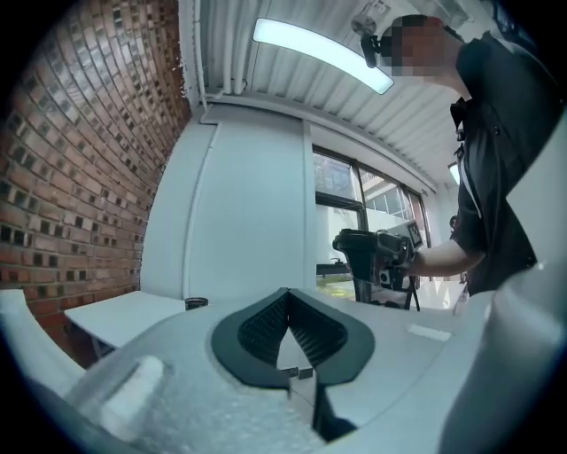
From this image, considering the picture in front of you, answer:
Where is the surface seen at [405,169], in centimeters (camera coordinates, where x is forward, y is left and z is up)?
(205.2, -238.8, 108.5)

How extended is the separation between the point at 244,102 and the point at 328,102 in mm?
1056

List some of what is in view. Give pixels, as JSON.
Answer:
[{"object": "dark-framed window", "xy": [342, 190]}]

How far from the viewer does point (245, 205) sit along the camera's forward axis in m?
1.022

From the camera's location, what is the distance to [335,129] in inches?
60.89

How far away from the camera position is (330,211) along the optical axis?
1.657 metres

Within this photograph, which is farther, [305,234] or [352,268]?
[305,234]

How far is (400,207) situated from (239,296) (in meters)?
3.173

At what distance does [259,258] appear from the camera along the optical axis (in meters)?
0.961

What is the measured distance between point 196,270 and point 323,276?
125.4cm

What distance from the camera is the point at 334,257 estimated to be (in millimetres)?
1523

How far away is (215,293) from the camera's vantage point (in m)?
0.816

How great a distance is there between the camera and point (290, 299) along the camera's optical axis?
0.097 metres

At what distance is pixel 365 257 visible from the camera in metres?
0.266

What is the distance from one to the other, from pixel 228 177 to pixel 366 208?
1854mm

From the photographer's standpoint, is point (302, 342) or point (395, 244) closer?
point (302, 342)

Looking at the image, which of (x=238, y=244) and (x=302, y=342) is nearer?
(x=302, y=342)

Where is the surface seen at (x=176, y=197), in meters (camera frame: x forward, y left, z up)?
(0.875, 0.862, 0.209)
